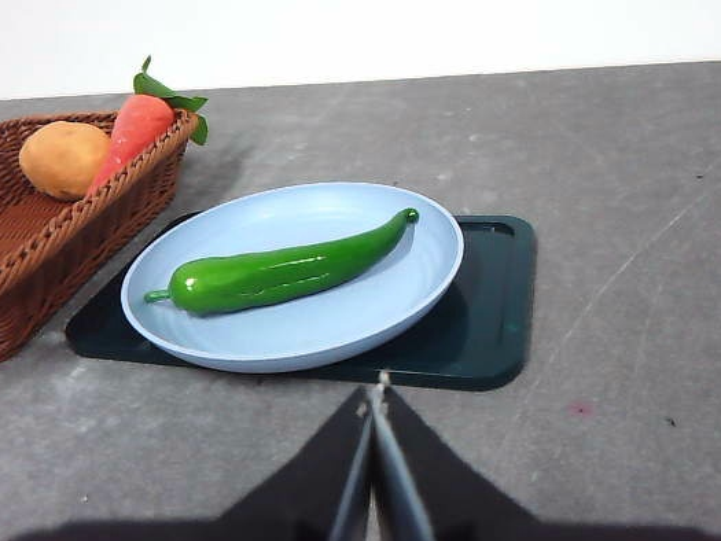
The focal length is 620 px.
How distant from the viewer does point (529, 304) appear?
34.3cm

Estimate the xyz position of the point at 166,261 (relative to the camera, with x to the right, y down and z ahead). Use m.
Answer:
(-0.121, -0.006, 0.391)

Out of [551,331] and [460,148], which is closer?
[551,331]

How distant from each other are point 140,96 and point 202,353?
28.6 centimetres

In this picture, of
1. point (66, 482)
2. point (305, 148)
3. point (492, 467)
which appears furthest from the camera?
point (305, 148)

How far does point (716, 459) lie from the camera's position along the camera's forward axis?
0.248 metres

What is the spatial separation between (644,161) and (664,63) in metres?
0.255

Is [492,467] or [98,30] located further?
[98,30]

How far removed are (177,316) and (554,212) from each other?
261mm

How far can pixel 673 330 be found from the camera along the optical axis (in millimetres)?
316

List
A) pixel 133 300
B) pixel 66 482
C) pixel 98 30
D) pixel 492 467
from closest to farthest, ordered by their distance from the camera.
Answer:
pixel 492 467 < pixel 66 482 < pixel 133 300 < pixel 98 30

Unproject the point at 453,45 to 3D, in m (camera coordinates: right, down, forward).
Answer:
(0.107, -0.257, 0.713)

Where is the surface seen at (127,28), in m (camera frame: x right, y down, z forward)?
(-0.288, -0.300, 0.782)

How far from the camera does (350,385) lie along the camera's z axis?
0.313m

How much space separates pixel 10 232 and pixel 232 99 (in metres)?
0.348

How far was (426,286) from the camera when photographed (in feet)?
1.149

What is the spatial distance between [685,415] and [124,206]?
36.8cm

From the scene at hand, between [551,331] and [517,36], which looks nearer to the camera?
[551,331]

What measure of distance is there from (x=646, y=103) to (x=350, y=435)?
0.580m

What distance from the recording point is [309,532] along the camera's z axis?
66 millimetres

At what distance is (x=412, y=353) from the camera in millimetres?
320

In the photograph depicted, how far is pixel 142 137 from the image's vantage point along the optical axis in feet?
1.559

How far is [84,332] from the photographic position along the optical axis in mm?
371
